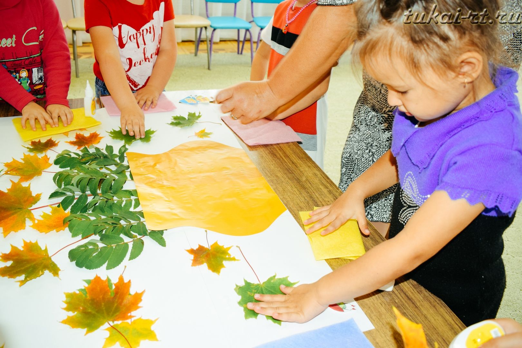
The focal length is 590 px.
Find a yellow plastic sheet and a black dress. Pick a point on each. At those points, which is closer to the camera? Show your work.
Yellow plastic sheet: at (203, 188), depth ≈ 92.8 cm
Black dress: at (461, 263), depth ≈ 83.9 cm
Depths: 83.9 < 92.8
Closer: black dress
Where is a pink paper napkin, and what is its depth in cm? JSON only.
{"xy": [262, 131], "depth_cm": 110.0}
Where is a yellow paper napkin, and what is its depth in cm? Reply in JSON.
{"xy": [59, 129], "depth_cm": 106.9}
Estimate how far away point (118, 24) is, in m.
1.213
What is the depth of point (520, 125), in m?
0.734
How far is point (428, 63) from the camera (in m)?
0.705
